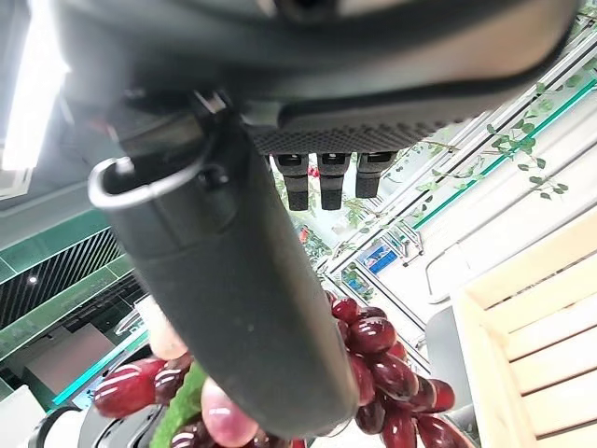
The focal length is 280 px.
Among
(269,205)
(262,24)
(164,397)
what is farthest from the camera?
(164,397)

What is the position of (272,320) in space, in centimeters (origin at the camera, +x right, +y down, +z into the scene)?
(-0.6, 2.2, 6.9)

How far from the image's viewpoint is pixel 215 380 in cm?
7.7

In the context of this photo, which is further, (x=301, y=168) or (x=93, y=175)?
(x=301, y=168)

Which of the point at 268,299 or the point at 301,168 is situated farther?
the point at 301,168

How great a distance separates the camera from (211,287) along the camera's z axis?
6.1cm

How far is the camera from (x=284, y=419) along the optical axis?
0.091m

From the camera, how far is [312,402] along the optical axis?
9.0 cm

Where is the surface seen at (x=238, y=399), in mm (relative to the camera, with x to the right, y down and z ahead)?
(-18, 49, 83)

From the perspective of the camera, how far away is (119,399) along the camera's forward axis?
0.138 metres

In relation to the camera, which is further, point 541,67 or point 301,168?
point 301,168

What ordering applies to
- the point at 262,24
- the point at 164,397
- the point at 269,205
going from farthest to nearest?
the point at 164,397 → the point at 269,205 → the point at 262,24

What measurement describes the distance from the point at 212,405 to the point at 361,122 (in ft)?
0.400

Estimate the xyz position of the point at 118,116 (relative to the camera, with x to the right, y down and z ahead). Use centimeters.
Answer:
(-3.4, -2.2, 5.3)

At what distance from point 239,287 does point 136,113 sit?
4.0cm

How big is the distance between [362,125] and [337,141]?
0.014 meters

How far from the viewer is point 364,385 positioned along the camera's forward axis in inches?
5.24

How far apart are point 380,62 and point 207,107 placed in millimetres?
34

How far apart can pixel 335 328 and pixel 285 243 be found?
0.041 metres

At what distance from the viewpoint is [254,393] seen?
8.3 centimetres

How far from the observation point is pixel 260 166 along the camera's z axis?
0.064m

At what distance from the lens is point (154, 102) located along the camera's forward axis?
53 mm
